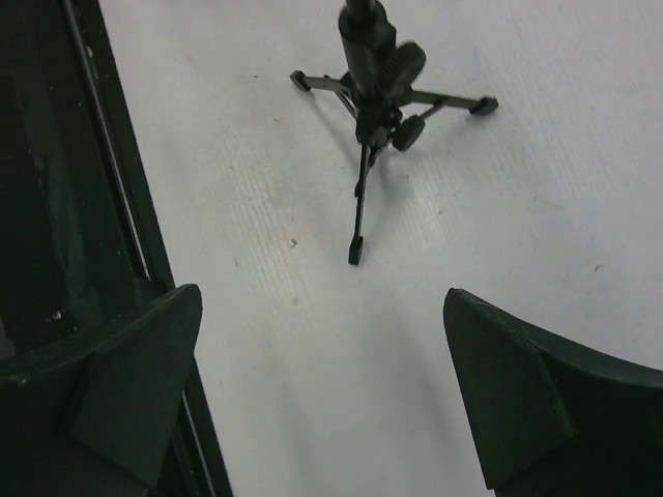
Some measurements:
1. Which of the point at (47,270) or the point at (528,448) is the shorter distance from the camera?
the point at (528,448)
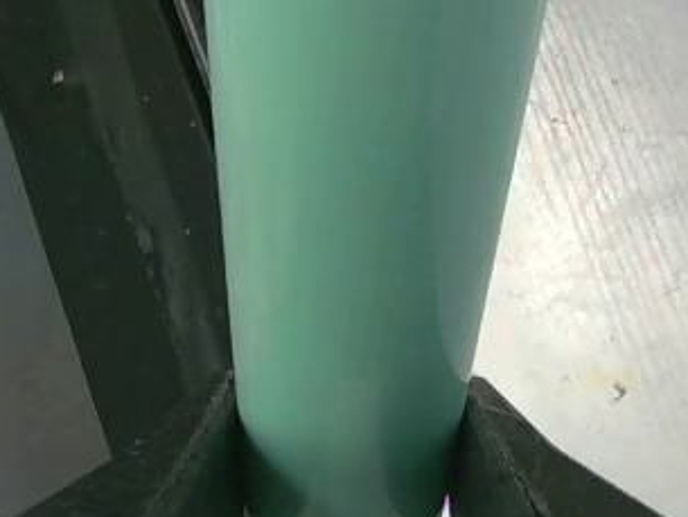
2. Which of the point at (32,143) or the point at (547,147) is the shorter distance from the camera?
the point at (547,147)
